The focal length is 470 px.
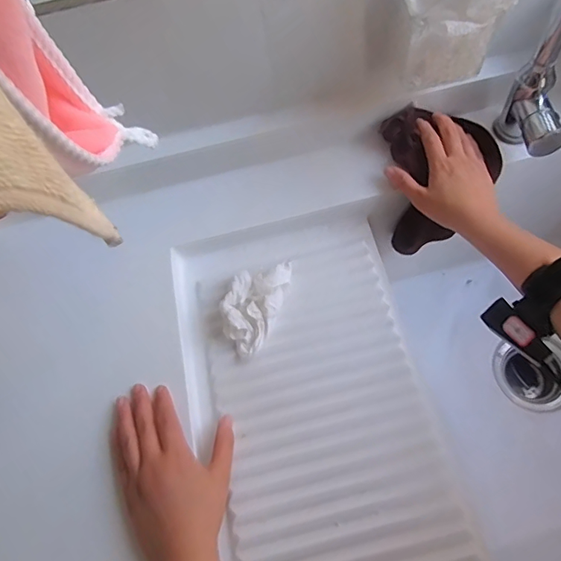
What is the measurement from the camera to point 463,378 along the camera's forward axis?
25.53 inches

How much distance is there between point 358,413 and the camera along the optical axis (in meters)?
0.468

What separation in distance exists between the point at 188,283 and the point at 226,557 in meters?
0.280

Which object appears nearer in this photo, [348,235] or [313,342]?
[313,342]

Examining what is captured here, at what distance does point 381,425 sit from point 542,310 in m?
0.184

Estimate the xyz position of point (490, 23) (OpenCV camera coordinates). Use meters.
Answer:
(0.196, -0.239, 0.423)

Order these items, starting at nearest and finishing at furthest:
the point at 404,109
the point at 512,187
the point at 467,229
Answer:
the point at 467,229
the point at 404,109
the point at 512,187

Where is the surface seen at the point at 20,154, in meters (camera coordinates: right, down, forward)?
(-0.070, -0.034, 0.130)

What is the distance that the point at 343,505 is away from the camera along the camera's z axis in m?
0.432

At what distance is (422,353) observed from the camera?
67.3 centimetres

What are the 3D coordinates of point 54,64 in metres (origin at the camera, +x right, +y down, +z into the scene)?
(-0.148, -0.142, 0.311)

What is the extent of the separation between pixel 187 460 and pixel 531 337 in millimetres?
330

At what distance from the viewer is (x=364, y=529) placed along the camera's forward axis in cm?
42.2

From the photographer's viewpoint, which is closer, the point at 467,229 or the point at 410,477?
the point at 410,477

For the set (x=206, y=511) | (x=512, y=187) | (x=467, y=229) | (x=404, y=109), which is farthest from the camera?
(x=512, y=187)

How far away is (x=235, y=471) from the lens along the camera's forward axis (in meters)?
0.451

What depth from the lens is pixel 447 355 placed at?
2.188 ft

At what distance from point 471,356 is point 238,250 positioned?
0.363 m

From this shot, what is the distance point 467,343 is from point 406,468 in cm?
28.7

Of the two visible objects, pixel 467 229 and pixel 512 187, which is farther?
pixel 512 187

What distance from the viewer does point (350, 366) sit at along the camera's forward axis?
1.599 ft

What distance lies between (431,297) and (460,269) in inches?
2.44

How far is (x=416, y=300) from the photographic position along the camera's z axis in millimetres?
703
